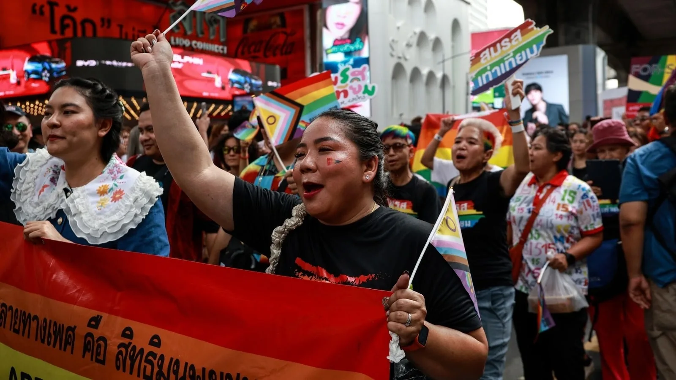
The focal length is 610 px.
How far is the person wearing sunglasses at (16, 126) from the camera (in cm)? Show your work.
Opposite edges: (16, 106), (17, 152)
Physical size: about 36.6 cm
Apparent size = sqrt((17 - 16)^2 + (152 - 106)^2) = 46 px
Depth = focal length * physical size / apparent size = 610 * 36.6 / 46 = 485.3 cm
